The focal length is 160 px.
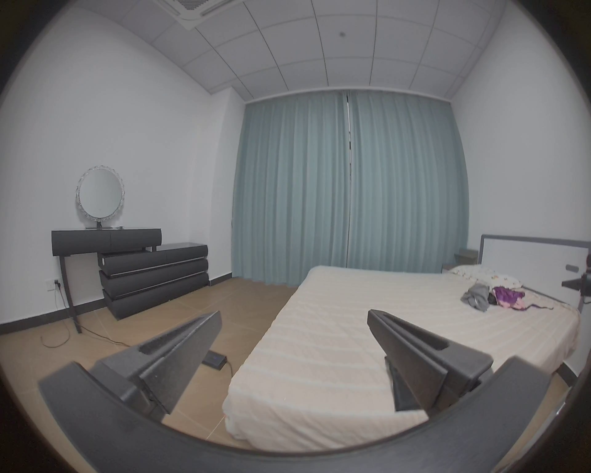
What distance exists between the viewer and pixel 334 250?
1.908 metres

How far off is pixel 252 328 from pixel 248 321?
111 mm

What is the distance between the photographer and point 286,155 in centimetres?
202.2

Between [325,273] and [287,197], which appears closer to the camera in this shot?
[325,273]

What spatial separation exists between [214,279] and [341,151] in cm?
234.7

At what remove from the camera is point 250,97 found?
6.643ft

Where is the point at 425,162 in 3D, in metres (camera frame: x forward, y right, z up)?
(1.546, 1.642, 0.935)

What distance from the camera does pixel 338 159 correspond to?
1842 millimetres

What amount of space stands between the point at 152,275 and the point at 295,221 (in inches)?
66.44

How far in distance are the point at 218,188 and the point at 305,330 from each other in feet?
6.572

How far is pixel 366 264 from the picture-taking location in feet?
5.949

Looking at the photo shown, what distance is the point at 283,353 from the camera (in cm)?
42.5

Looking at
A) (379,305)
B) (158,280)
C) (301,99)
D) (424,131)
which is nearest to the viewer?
(379,305)

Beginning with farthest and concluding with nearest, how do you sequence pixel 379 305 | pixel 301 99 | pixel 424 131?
1. pixel 301 99
2. pixel 424 131
3. pixel 379 305

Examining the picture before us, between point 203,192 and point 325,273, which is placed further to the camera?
point 203,192

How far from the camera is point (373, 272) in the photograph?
1.477 meters

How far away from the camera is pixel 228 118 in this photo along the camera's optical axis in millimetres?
1877

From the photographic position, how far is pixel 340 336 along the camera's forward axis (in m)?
0.518

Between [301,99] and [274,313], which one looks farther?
[301,99]

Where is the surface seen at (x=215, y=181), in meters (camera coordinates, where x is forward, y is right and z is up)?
(1.874, -1.030, 0.717)

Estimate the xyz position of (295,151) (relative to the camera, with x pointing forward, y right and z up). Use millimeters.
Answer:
(1983, 9, 1146)

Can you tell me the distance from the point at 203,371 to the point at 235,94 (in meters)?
3.243

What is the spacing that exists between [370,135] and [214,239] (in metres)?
2.434
